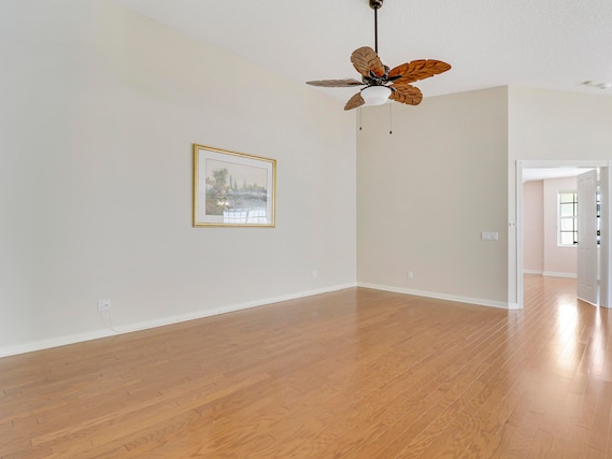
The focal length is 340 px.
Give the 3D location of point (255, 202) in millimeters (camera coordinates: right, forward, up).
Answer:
(-721, 4891, 383)

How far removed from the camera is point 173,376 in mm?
2587

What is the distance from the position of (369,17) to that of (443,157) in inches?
112

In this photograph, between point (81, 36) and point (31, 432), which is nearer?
point (31, 432)

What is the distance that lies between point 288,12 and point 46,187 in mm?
2868

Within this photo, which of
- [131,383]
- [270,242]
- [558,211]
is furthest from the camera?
[558,211]

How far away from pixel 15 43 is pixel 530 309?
22.1 feet

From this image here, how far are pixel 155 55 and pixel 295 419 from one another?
389cm

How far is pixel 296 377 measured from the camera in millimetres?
2605

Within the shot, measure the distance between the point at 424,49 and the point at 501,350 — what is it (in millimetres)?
3410

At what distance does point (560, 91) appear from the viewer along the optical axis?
5164 mm

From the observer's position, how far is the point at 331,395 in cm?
233

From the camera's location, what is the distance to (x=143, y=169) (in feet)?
12.2

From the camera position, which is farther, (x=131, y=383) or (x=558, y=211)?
(x=558, y=211)

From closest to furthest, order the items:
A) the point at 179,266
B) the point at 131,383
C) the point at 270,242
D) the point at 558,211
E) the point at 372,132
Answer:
the point at 131,383, the point at 179,266, the point at 270,242, the point at 372,132, the point at 558,211

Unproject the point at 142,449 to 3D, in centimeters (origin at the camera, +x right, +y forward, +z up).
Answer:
(-82, 172, -111)

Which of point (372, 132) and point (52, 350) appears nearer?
point (52, 350)

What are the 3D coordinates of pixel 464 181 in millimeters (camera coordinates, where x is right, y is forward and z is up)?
(2507, 5485, 768)

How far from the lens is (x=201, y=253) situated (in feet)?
14.0

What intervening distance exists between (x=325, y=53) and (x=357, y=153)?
2523 millimetres

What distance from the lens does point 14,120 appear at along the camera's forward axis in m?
2.95

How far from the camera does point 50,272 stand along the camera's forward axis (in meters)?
3.12

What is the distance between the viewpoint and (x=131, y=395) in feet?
7.52
